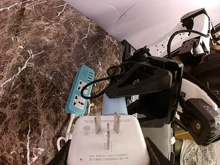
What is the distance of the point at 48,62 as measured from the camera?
324 millimetres

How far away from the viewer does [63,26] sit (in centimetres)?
41.9

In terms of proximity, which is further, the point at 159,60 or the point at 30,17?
the point at 30,17

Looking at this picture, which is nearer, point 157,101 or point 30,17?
point 157,101

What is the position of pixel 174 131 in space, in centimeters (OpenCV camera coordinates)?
(47.9, 34.6, 69.7)

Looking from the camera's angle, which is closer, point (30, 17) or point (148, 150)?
point (148, 150)

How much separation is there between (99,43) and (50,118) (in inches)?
15.63

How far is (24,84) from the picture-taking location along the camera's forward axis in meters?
0.25

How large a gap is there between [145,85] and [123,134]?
6.7cm

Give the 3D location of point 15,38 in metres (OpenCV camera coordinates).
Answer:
(-0.283, -0.139, 0.269)

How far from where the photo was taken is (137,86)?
0.13 m

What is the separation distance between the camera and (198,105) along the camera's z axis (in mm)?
97

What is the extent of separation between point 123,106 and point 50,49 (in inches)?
12.81

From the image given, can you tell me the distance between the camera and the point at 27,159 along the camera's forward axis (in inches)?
7.35

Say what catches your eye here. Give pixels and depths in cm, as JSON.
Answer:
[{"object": "white cube socket", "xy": [108, 140], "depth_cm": 7.6}]

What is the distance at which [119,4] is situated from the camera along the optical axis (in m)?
0.54

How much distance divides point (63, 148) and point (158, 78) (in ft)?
0.40

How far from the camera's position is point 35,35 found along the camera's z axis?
1.056 feet
